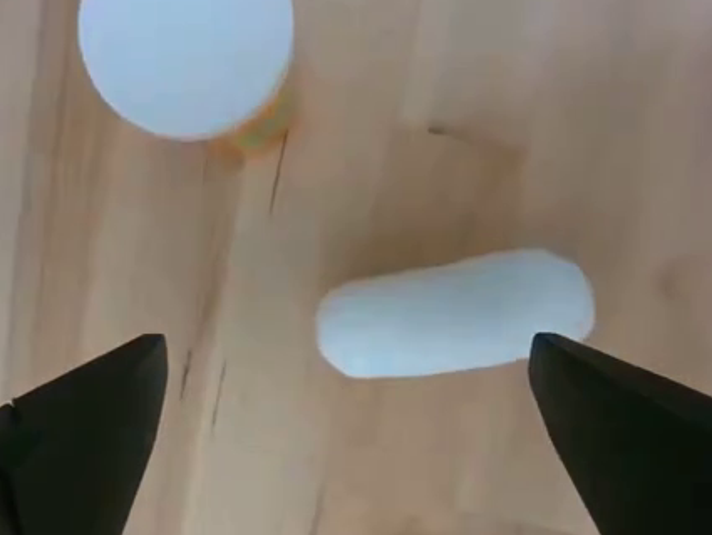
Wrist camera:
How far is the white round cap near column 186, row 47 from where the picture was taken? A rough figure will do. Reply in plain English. The camera sees the white round cap near column 186, row 47 at a depth of 13 cm.
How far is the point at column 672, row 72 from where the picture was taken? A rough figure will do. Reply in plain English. The camera sees the point at column 672, row 72 at a depth of 20 cm.
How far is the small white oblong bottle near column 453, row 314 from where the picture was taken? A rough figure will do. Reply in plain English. The camera sees the small white oblong bottle near column 453, row 314 at a depth of 19 cm.
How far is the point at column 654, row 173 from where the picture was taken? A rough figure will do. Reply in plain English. The camera sees the point at column 654, row 173 at a depth of 20 cm.
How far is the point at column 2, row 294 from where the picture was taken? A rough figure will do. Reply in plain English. The camera sees the point at column 2, row 294 at a depth of 21 cm.
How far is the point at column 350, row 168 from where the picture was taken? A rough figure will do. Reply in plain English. The camera sees the point at column 350, row 168 at a depth of 21 cm.
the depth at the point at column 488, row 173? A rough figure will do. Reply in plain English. The distance from the camera to the point at column 488, row 173 comes out to 21 cm.
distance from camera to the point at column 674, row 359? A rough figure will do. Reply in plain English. Judging by eye, the point at column 674, row 359 is 21 cm from the camera.
